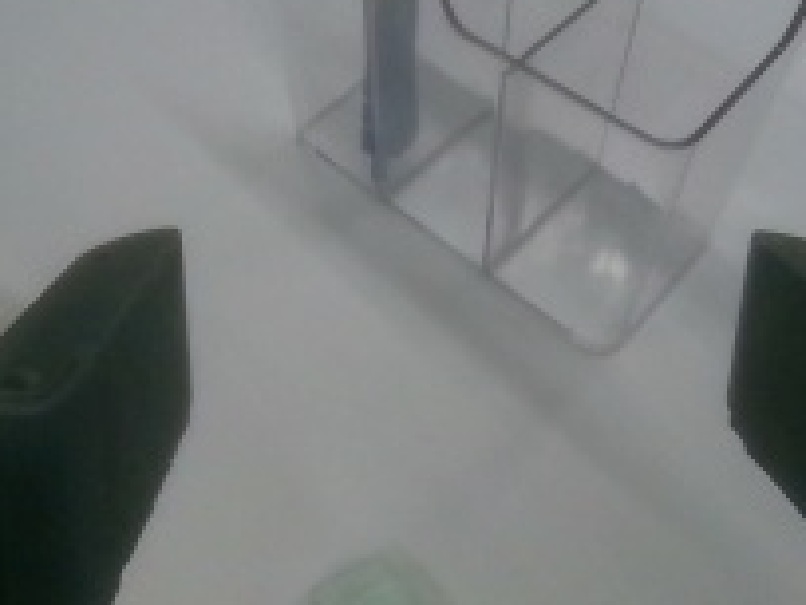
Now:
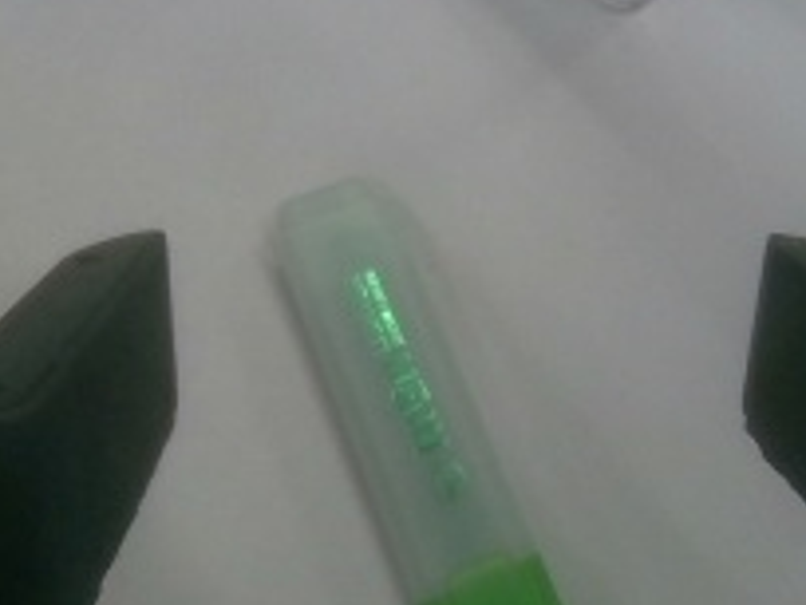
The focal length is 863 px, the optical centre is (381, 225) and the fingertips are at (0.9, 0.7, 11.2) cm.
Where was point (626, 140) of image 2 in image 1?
[621, 481]
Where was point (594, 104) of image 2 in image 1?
[588, 449]
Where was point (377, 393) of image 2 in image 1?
out of view
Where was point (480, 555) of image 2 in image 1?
out of view
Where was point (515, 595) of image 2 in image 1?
out of view
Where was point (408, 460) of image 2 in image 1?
out of view
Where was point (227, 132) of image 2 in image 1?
[256, 509]
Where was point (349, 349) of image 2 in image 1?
out of view
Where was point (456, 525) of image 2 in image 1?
out of view
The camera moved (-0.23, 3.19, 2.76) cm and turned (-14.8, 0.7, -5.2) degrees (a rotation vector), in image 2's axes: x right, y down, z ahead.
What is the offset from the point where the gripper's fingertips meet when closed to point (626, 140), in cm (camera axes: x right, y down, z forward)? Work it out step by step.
Same point in image 1: (621, 481)
Lens distortion: small
Corrected for the turn = (621, 481) rotated by (14.8, -0.7, 5.2) degrees = (586, 270)
Shift in y = 270 - 140 = 130 px
Pixels from centre = 270 - 225 = 45 px
Depth = (focal length * move down - pixels from centre * move ahead) / shift = (863 * 3.19 - 45 * 2.76) / 130 = (2752.97 - 124.2) / 130 = 2628.77 / 130 = 20.2 cm
Right of the camera = (x - centre x) * depth / focal length = (626 - 381) * 20.2 / 863 = 5.7 cm
Down from the camera = (y - centre y) * depth / focal length = (140 - 225) * 20.2 / 863 = -2.0 cm
Offset = (right, down, depth) - fingertips = (5.7, -2.0, 20.2) - (0.9, 0.7, 11.2) = (4.8, -2.7, 9.0) cm
Between the fingers? no
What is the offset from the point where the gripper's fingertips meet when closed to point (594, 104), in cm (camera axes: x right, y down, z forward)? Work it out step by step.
Same point in image 1: (588, 449)
Lens distortion: small
Corrected for the turn = (588, 449) rotated by (14.8, -0.7, 5.2) degrees = (559, 238)
Shift in y = 238 - 104 = 134 px
Pixels from centre = 238 - 225 = 13 px
Depth = (focal length * move down - pixels from centre * move ahead) / shift = (863 * 3.19 - 13 * 2.76) / 134 = (2752.97 - 35.88) / 134 = 2717.09 / 134 = 20.3 cm
Right of the camera = (x - centre x) * depth / focal length = (594 - 381) * 20.3 / 863 = 5.0 cm
Down from the camera = (y - centre y) * depth / focal length = (104 - 225) * 20.3 / 863 = -2.8 cm
Offset = (right, down, depth) - fingertips = (5.0, -2.8, 20.3) - (0.9, 0.7, 11.2) = (4.1, -3.5, 9.1) cm
Between the fingers? no
